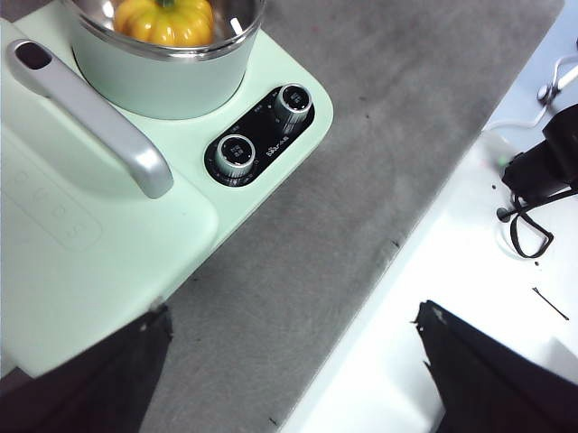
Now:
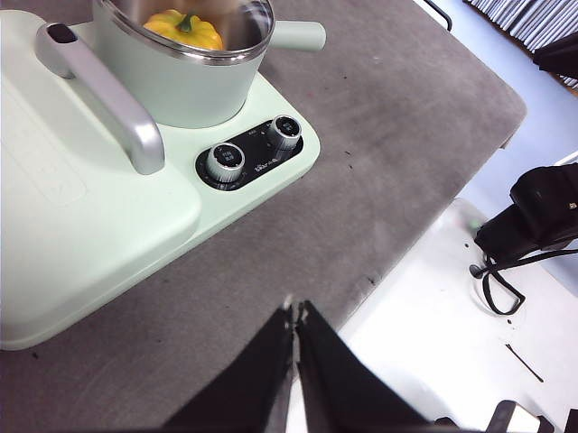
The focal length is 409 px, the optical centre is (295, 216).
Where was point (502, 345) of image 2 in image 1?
[529, 289]
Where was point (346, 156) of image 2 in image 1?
[361, 103]
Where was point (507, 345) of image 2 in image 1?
[534, 288]
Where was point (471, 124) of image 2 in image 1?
[500, 33]
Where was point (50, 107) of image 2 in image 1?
[42, 138]
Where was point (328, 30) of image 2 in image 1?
out of view
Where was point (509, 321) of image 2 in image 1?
[537, 263]
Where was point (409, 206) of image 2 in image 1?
[432, 151]
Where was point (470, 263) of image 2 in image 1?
[498, 207]
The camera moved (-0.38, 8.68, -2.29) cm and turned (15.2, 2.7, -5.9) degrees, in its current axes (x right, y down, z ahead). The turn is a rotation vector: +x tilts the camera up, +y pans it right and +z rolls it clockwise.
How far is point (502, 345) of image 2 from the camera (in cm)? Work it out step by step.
Same point in image 1: (529, 289)
Lens distortion: small
With the camera's turn undone = (529, 289) rotated by (-15.2, -2.7, 5.9) degrees = (510, 431)
Shift in y = 431 - 345 = 86 px
Pixels from centre = 431 - 216 = 215 px
Depth = (focal length * move down - pixels from centre * move ahead) / shift = (409 * 8.68 - 215 * (-2.29)) / 86 = (3550.12 - (-492.35)) / 86 = 4042.47 / 86 = 47.0 cm
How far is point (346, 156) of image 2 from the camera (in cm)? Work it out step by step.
Same point in image 1: (361, 103)
Lens distortion: small
With the camera's turn undone = (361, 103) rotated by (-15.2, -2.7, 5.9) degrees = (345, 220)
Shift in y = 220 - 156 = 64 px
Pixels from centre = 220 - 216 = 4 px
Depth = (focal length * move down - pixels from centre * move ahead) / shift = (409 * 8.68 - 4 * (-2.29)) / 64 = (3550.12 - (-9.16)) / 64 = 3559.28 / 64 = 55.6 cm
